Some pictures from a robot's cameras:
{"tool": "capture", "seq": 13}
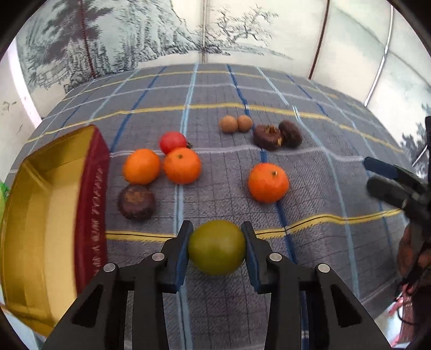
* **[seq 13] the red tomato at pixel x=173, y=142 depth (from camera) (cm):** 17.7
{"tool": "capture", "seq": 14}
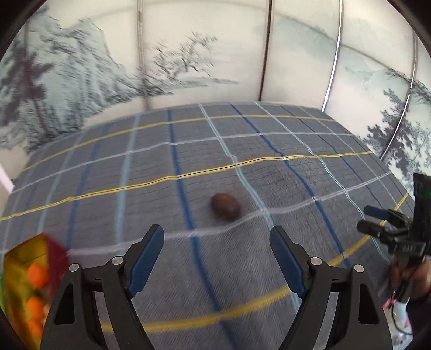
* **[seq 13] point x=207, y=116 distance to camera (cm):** 25.6
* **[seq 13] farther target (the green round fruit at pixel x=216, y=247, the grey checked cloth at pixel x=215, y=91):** grey checked cloth
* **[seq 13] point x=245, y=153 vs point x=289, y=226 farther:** point x=245, y=153
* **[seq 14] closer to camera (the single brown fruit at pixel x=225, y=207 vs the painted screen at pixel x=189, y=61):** single brown fruit
